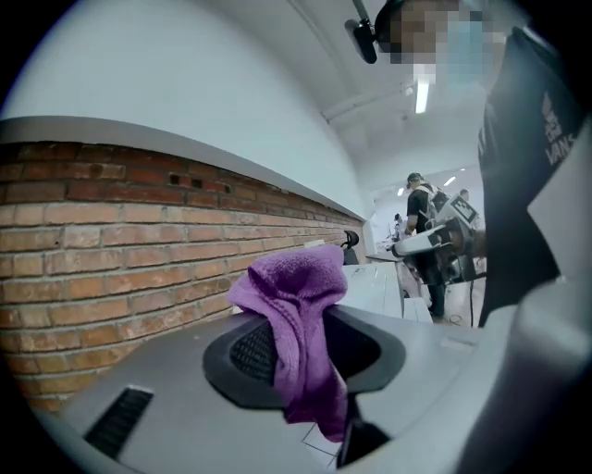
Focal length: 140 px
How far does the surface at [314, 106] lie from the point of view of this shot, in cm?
Close to 133.3 cm.
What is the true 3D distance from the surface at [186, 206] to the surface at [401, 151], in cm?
Roughly 383.0 cm.
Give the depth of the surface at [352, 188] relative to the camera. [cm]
Maybe 204.5 cm.
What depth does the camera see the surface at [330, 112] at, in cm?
It's roughly 153.0 cm from the lens.
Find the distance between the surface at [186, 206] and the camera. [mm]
Approximately 365 mm.
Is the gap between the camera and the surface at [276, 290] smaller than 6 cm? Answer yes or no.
No.
